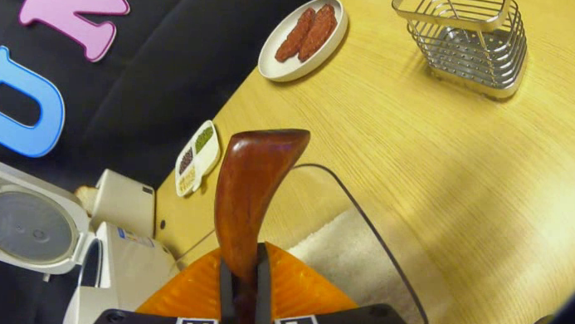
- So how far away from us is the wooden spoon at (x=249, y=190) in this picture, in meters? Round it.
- I'd estimate 0.10 meters.
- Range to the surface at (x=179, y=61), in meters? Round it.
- Depth: 0.57 meters.
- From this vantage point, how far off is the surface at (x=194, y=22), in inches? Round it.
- Roughly 21 inches from the viewpoint.
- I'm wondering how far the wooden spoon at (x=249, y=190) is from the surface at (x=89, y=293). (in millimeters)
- Around 249 millimeters.
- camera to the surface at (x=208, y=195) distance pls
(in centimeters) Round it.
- About 47 centimeters from the camera.
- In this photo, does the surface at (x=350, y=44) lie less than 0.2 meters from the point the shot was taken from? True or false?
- false
